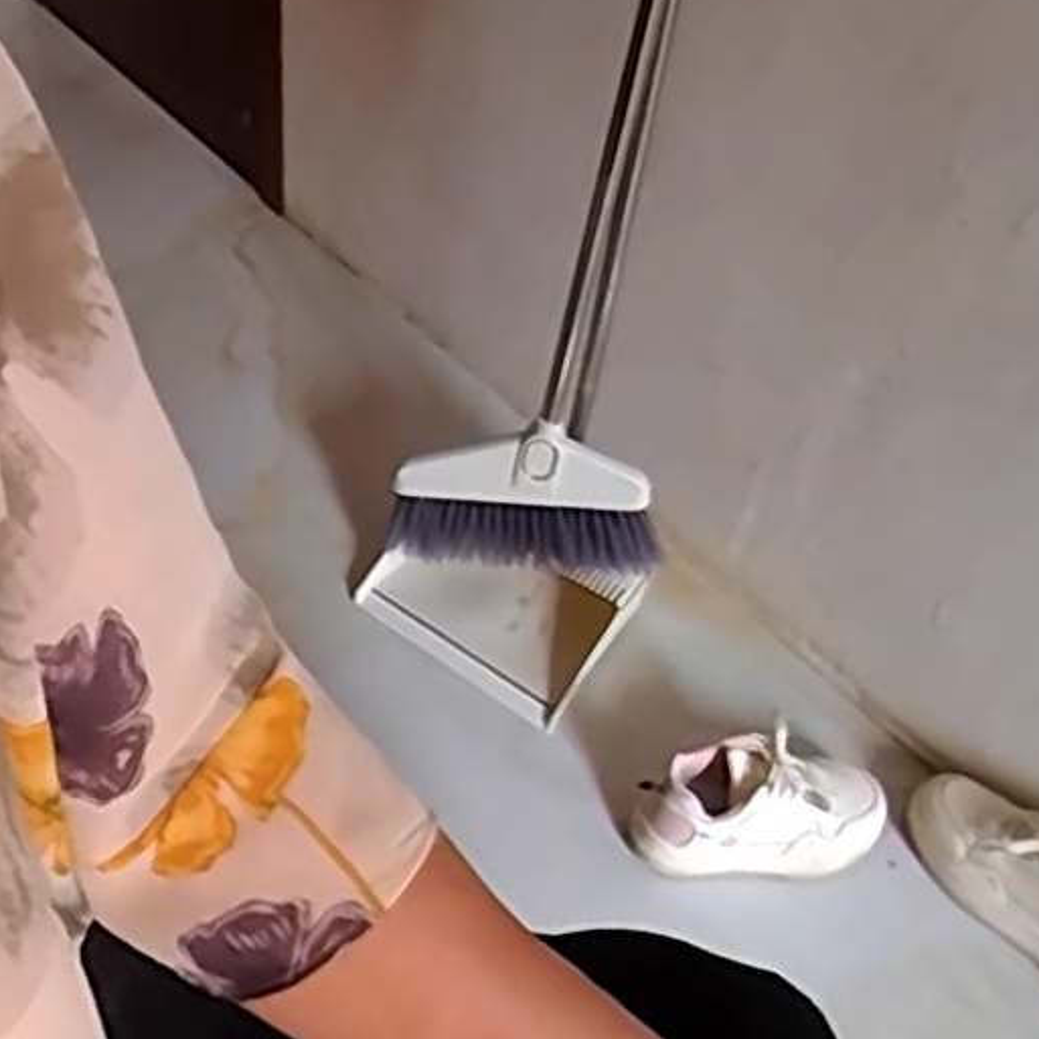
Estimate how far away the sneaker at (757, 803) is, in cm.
112.4
